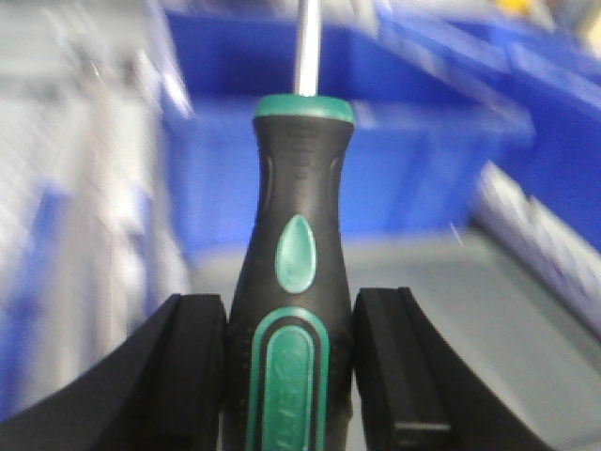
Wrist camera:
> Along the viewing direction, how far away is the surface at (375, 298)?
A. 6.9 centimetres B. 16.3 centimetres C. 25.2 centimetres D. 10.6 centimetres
D
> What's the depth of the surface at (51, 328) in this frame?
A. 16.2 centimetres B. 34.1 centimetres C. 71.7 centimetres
B
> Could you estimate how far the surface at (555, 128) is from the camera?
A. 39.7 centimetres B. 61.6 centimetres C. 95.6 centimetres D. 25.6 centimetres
B
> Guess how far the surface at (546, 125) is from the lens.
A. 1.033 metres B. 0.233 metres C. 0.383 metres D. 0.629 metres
D
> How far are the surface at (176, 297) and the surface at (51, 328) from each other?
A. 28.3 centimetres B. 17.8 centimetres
A
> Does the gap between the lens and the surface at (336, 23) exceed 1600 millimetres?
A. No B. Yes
A
